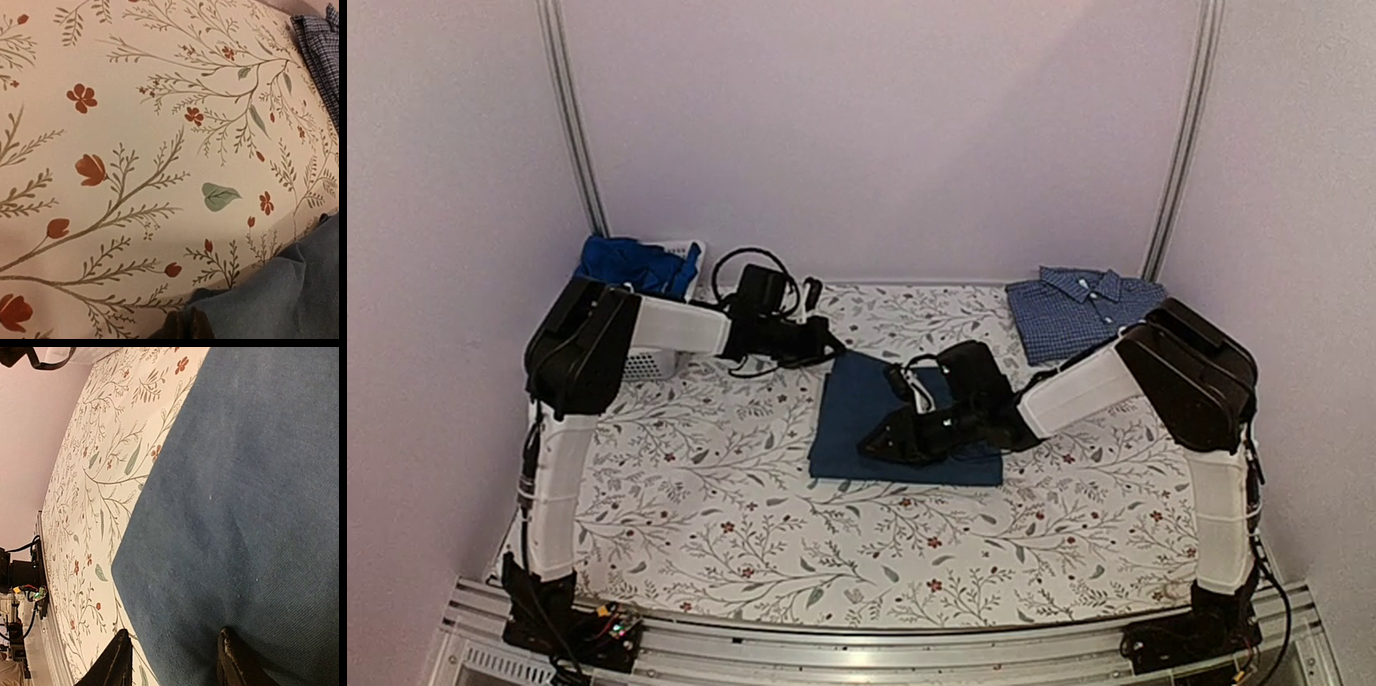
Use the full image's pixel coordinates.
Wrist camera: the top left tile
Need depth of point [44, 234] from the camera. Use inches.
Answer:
About 4.5 in.
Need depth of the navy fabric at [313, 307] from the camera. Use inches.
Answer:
About 6.5 in.
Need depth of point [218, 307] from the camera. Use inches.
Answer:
About 5.2 in.
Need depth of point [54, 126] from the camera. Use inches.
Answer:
About 5.1 in.
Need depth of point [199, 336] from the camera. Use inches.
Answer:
About 2.9 in.
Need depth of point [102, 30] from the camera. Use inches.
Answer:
About 6.5 in.
